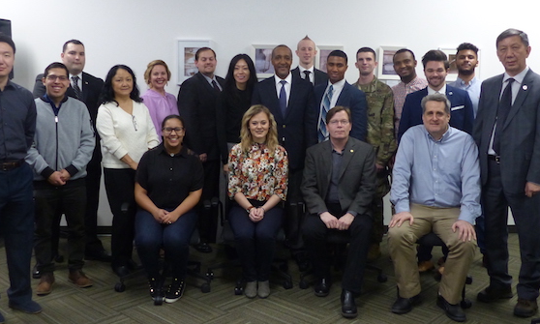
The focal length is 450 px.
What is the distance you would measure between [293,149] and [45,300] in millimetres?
2006

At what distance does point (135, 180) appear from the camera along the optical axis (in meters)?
3.19

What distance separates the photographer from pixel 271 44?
4.37m

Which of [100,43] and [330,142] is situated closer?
[330,142]

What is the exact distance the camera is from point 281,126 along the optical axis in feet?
11.5

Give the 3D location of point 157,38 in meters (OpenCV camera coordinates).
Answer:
(-1.08, -1.19, 4.31)

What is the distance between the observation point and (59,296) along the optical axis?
300 centimetres

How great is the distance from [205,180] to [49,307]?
58.2 inches

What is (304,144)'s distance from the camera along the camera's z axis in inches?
139

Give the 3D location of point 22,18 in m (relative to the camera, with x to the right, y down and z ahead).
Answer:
(-2.34, -1.36, 4.19)

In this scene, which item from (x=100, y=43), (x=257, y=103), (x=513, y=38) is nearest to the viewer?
(x=513, y=38)

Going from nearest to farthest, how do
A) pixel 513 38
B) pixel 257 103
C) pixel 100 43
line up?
pixel 513 38 < pixel 257 103 < pixel 100 43

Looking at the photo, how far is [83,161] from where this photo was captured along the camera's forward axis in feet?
10.1

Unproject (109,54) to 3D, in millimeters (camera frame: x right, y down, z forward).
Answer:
(-1538, -1031, 4291)

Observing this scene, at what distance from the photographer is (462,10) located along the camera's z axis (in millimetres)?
4554

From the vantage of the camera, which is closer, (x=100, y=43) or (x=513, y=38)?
(x=513, y=38)

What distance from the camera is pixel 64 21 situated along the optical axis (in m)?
4.22

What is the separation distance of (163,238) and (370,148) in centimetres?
152

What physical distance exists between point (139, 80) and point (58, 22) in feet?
3.02

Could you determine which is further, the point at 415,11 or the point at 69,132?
the point at 415,11

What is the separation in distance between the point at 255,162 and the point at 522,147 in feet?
5.42

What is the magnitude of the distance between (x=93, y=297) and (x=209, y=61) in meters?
1.98

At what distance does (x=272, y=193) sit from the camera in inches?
126
